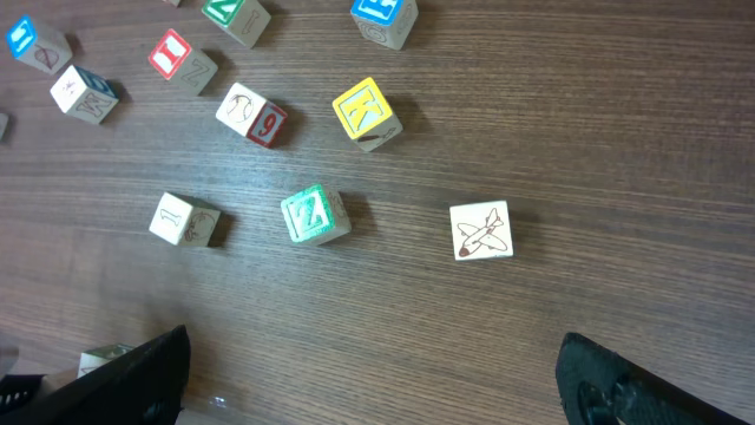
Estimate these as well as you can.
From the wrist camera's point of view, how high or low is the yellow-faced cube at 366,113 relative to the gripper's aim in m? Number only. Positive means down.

-0.029

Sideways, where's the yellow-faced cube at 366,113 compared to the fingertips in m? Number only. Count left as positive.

0.006

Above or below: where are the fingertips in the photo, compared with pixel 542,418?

above

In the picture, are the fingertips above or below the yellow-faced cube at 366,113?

below

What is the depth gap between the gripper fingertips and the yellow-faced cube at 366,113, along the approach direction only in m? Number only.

0.161

